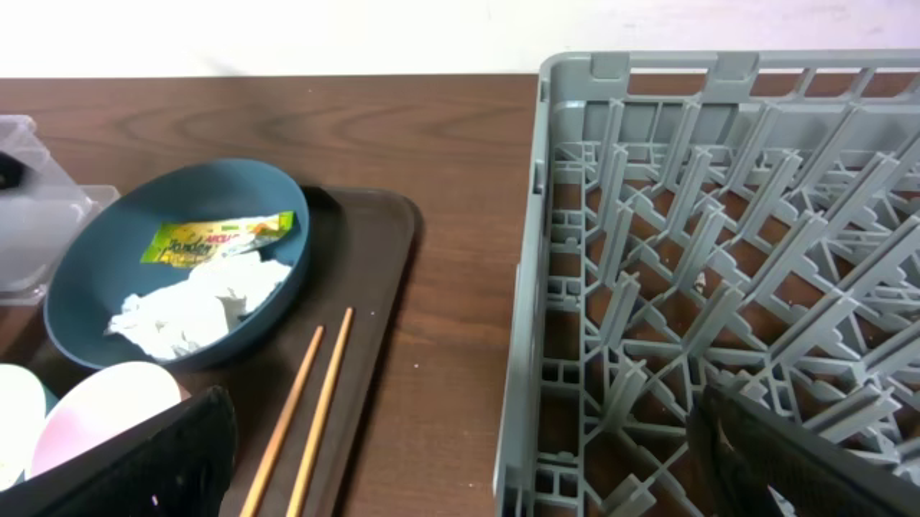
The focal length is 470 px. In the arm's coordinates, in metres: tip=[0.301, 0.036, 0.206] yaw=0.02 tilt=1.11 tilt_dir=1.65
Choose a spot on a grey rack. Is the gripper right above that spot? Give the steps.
Grey rack: pixel (687, 177)
Where the gripper would land: below the image
Offset right in the image: about 0.146 m
Offset up in the image: about 0.218 m
Image right, in the arm's axes = (cos(yaw), sin(yaw)) = (cos(0.02), sin(0.02)) = (1.000, 0.020)
Image up, in the arm's axes = (-sin(yaw), cos(yaw)) = (-0.020, 1.000)
Move = offset right * image right + offset up * image up = 0.146 * (1.000, 0.020) + 0.218 * (-0.020, 1.000) = (0.142, 0.221) m
Goal = tip + move = (0.301, 0.036) + (0.142, 0.221) = (0.443, 0.257) m
Distance to move = sqrt(0.142^2 + 0.221^2) = 0.263 m
Lined up (within 0.02 m)? 0.263 >= 0.02, so no
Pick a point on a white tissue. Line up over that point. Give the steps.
White tissue: pixel (174, 320)
Where the gripper would land: below the image
Offset right in the image: about -0.233 m
Offset up in the image: about 0.146 m
Image right, in the arm's axes = (cos(yaw), sin(yaw)) = (cos(0.02), sin(0.02)) = (1.000, 0.020)
Image up, in the arm's axes = (-sin(yaw), cos(yaw)) = (-0.020, 1.000)
Move = offset right * image right + offset up * image up = -0.233 * (1.000, 0.020) + 0.146 * (-0.020, 1.000) = (-0.236, 0.141) m
Goal = tip + move = (0.301, 0.036) + (-0.236, 0.141) = (0.065, 0.177) m
Distance to move = sqrt((-0.236)^2 + 0.141^2) = 0.275 m
Already lined up (within 0.02 m)? 0.275 >= 0.02, so no
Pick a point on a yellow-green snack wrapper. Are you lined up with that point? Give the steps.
Yellow-green snack wrapper: pixel (190, 243)
Where the gripper would land: below the image
Offset right in the image: about -0.252 m
Offset up in the image: about 0.224 m
Image right, in the arm's axes = (cos(yaw), sin(yaw)) = (cos(0.02), sin(0.02)) = (1.000, 0.020)
Image up, in the arm's axes = (-sin(yaw), cos(yaw)) = (-0.020, 1.000)
Move = offset right * image right + offset up * image up = -0.252 * (1.000, 0.020) + 0.224 * (-0.020, 1.000) = (-0.256, 0.219) m
Goal = tip + move = (0.301, 0.036) + (-0.256, 0.219) = (0.045, 0.255) m
Distance to move = sqrt((-0.256)^2 + 0.219^2) = 0.337 m
Lined up (within 0.02 m)? 0.337 >= 0.02, so no
